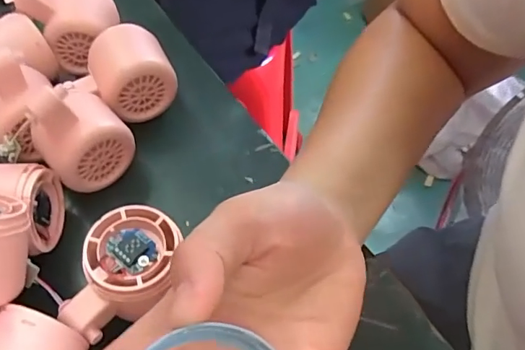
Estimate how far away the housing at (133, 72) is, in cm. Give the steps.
Edge pixels: (107, 28), (155, 117)
True size ≈ 7.8 cm
Size in pixels = √((155 − 107)² + (117 − 28)²) = 101 px
Focal length ≈ 490 px
Depth = focal length × true size / size in pixels = 490 × 7.8 / 101 = 37.8 cm
